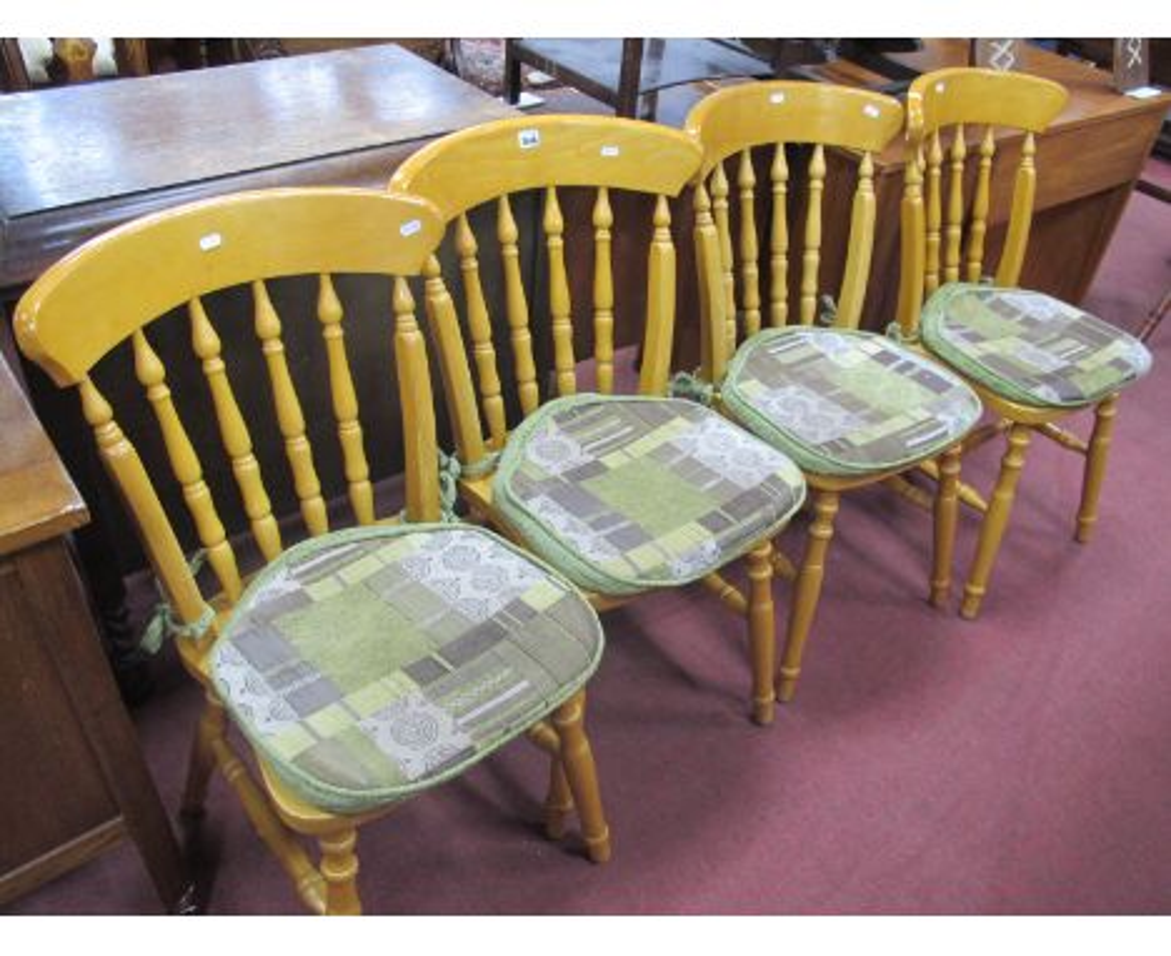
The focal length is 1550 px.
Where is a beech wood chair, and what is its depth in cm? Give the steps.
Location: (326, 604)
Opposite edges: (166, 213), (596, 859)
Size in the image = sqrt((596 - 166)^2 + (859 - 213)^2) = 776 px
Actual size: about 82.9 cm
Distance from the camera = focal length * actual size / size in the image = 1550 * 82.9 / 776 = 165.6 cm
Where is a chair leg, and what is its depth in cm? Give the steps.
Location: (806, 591)
Opposite edges: (784, 699), (829, 491)
Size in the image = sqrt((829 - 784)^2 + (699 - 491)^2) = 213 px
Actual size: about 29.3 cm
Distance from the camera = focal length * actual size / size in the image = 1550 * 29.3 / 213 = 213.2 cm
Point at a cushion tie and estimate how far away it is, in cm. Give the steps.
Location: (168, 619)
Opposite edges: (151, 651), (206, 551)
Size in the image = sqrt((206 - 151)^2 + (651 - 551)^2) = 114 px
Actual size: about 12.6 cm
Distance from the camera = focal length * actual size / size in the image = 1550 * 12.6 / 114 = 171.3 cm
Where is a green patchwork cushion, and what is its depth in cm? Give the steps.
Location: (396, 656)
Opposite edges: (221, 696), (596, 616)
Size in the image = sqrt((596 - 221)^2 + (696 - 616)^2) = 383 px
Actual size: about 40.9 cm
Distance from the camera = focal length * actual size / size in the image = 1550 * 40.9 / 383 = 165.5 cm
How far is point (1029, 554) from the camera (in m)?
2.588
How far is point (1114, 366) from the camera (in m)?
2.261
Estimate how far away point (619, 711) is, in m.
2.212
